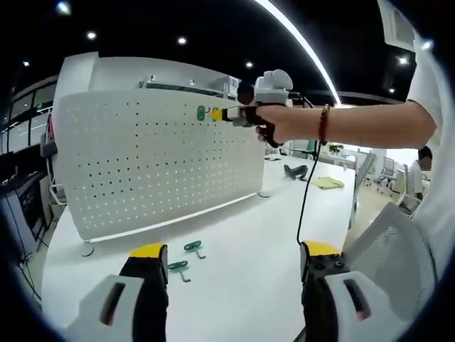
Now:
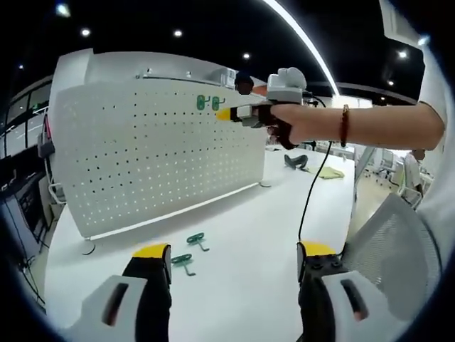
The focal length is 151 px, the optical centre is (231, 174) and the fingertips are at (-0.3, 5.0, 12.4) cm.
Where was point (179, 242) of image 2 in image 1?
[176, 249]
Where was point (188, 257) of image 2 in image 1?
[185, 264]
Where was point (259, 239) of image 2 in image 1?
[256, 248]
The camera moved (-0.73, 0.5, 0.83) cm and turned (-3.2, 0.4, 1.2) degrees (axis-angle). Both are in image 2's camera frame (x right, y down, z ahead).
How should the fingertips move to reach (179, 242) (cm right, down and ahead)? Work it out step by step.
In image 1: (176, 249)
Lens distortion: too large to triangulate
Estimated depth ≈ 30.7 cm
Right of the camera ≈ -11.9 cm
Down from the camera ≈ 15.6 cm
Offset = (right, down, depth) − fingertips = (-11.9, 15.6, 30.7) − (-0.3, 5.0, 12.4) = (-11.6, 10.6, 18.3) cm
Between the fingers? no
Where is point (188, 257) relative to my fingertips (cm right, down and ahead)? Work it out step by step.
In image 1: (185, 264)
Lens distortion: too large to triangulate
Estimated depth ≈ 25.7 cm
Right of the camera ≈ -8.4 cm
Down from the camera ≈ 16.3 cm
Offset = (right, down, depth) − fingertips = (-8.4, 16.3, 25.7) − (-0.3, 5.0, 12.4) = (-8.1, 11.3, 13.3) cm
Between the fingers? no
